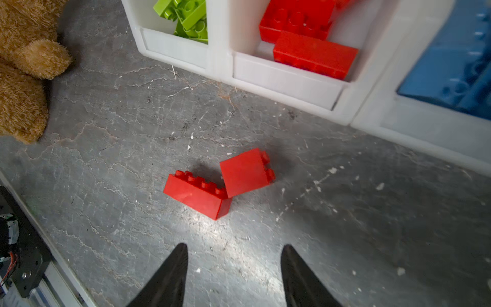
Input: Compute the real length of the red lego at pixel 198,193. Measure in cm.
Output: 6.7 centimeters
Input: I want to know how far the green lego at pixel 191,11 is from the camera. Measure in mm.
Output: 175 millimeters
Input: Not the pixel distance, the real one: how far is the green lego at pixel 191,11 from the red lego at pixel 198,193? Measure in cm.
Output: 17.1 centimeters
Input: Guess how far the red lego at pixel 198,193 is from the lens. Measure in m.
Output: 0.161 meters
